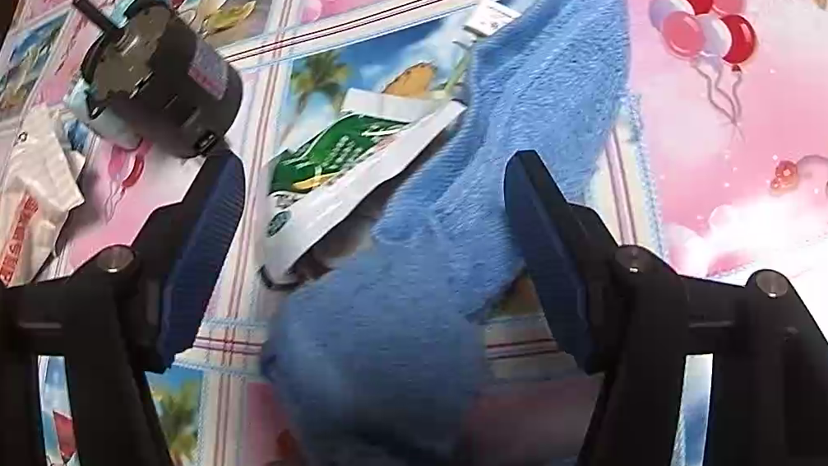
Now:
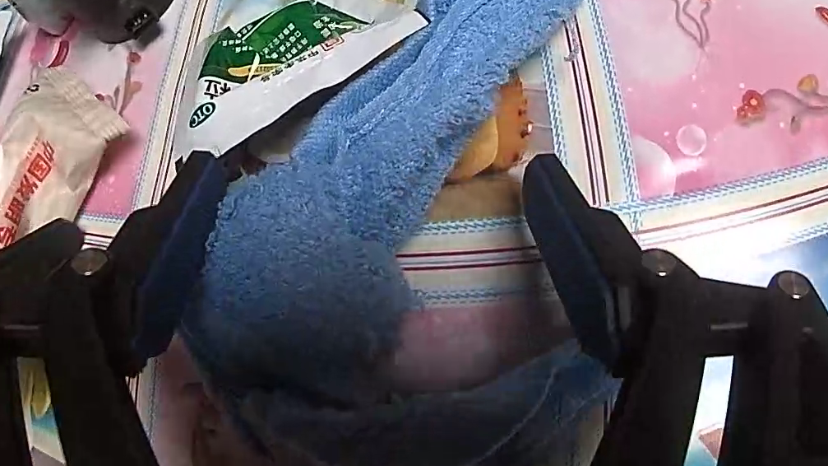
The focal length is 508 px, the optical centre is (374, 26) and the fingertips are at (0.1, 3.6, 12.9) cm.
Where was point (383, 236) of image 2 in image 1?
[462, 305]
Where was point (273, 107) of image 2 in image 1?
[340, 206]
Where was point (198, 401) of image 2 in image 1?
out of view
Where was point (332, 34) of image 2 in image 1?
[382, 138]
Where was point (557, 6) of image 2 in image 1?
[599, 90]
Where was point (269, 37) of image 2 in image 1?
[326, 151]
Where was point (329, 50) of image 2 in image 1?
[383, 149]
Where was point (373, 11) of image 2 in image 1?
[417, 111]
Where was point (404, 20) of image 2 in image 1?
[445, 110]
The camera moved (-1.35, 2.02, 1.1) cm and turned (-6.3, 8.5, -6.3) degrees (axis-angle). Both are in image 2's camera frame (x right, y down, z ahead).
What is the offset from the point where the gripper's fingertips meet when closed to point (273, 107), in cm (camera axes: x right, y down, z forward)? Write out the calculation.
Match in image 1: (340, 206)
Lens distortion: too large to triangulate
Estimated depth: about 13.4 cm
Right of the camera = (x - centre x) * depth / focal length = (273 - 374) * 13.4 / 508 = -2.7 cm
Down from the camera = (y - centre y) * depth / focal length = (107 - 26) * 13.4 / 508 = 2.1 cm
Offset = (right, down, depth) - fingertips = (-2.7, 2.1, 13.4) - (0.1, 3.6, 12.9) = (-2.8, -1.5, 0.5) cm
Would closing now pinch that exact spot? maybe
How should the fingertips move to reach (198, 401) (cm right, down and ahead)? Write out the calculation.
Match in image 1: out of view, so can't triangulate
Estimated depth: about 11.6 cm
Right of the camera: about -5.3 cm
Down from the camera: about 11.4 cm
Offset = (right, down, depth) - fingertips = (-5.3, 11.4, 11.6) - (0.1, 3.6, 12.9) = (-5.4, 7.8, -1.3) cm
Would closing now pinch that exact spot? no
